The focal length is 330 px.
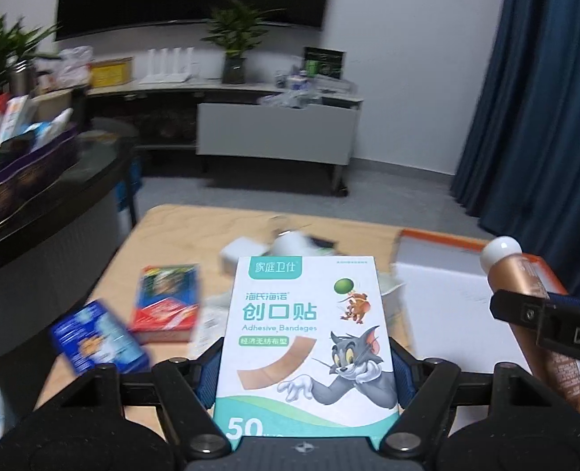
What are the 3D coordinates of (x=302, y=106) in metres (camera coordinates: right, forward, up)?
(0.042, 1.249, 0.514)

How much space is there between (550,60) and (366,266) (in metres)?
1.58

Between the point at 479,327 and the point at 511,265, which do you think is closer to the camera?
the point at 511,265

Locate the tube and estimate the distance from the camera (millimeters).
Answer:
[517, 276], 172 millimeters

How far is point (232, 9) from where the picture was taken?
1.20m

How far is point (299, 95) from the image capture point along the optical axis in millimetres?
1254

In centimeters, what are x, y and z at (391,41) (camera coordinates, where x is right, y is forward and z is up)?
(49.9, 145.4, 101.8)

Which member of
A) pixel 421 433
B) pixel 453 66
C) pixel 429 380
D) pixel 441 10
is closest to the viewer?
pixel 421 433

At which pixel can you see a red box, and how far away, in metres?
(166, 298), 0.297 metres

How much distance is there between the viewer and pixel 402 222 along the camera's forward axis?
140.5 cm

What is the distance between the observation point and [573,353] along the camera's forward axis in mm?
84

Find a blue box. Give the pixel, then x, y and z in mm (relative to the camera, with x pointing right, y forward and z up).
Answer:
(99,343), at (-154, 225, -82)

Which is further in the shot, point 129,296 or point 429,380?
point 129,296

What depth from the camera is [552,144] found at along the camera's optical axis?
1.04m

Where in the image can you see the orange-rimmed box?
(455, 311)

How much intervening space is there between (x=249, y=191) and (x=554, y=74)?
1501mm

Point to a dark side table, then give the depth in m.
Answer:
(41, 205), 0.342 m

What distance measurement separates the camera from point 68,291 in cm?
46.3

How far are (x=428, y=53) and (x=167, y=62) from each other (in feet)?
4.35

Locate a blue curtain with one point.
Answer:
(575, 98)

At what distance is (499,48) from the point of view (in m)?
1.27

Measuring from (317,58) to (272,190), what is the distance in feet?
2.27

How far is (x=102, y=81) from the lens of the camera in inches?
50.45
